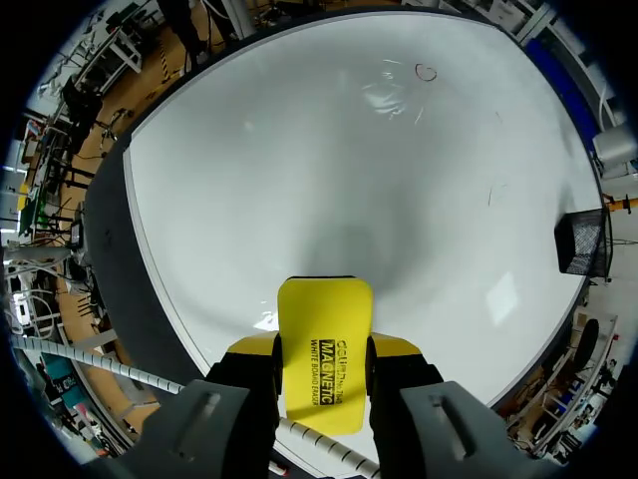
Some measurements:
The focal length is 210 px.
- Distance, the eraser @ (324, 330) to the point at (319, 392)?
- 36 mm
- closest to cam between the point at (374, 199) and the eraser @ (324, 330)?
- the eraser @ (324, 330)
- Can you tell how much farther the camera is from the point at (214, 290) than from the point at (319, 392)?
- 77 mm
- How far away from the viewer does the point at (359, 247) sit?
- 162 mm
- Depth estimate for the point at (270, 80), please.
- 168 mm
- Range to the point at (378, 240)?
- 162 mm
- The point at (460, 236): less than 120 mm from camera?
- no
